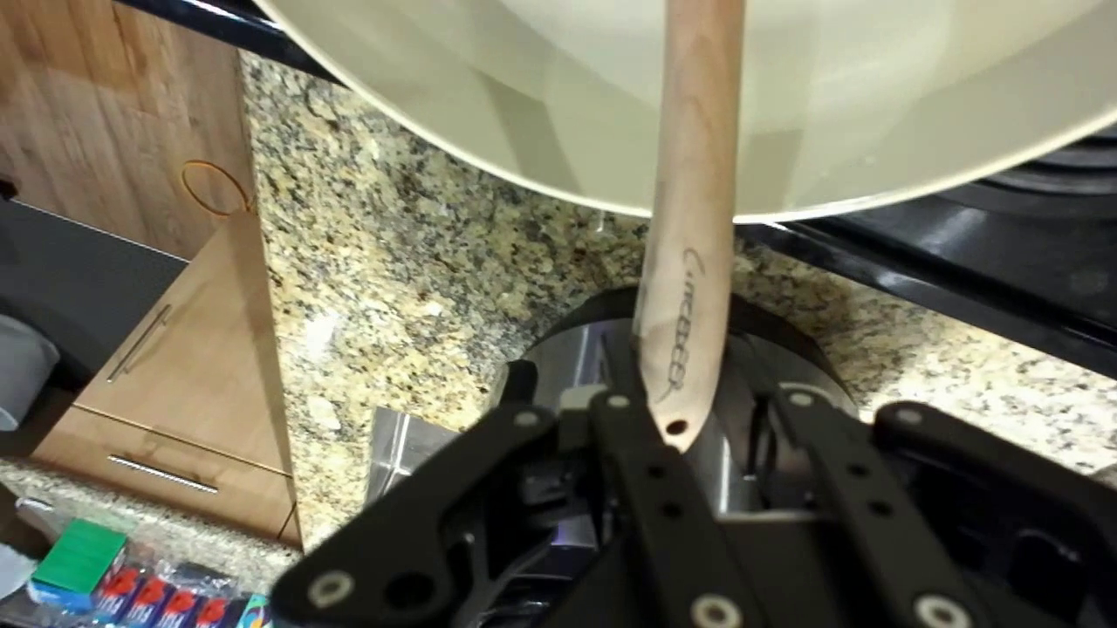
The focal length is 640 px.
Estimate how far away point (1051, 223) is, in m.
0.252
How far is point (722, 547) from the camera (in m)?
0.079
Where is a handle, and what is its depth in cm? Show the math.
Location: (161, 317)
Edges: (110, 382), (171, 305)
Span in pixels = √((171 - 110)² + (382 - 305)²) = 98 px
Physical span ≈ 20.1 cm
Depth = focal length × physical span / span in pixels = 640 × 20.1 / 98 = 131.3 cm
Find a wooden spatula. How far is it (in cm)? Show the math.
Location: (681, 321)
Edges: (651, 219), (731, 227)
Span in pixels = √((731 - 651)² + (227 - 219)²) = 80 px
Physical span ≈ 2.0 cm
Depth = focal length × physical span / span in pixels = 640 × 2.0 / 80 = 16.0 cm
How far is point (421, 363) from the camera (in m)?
0.537
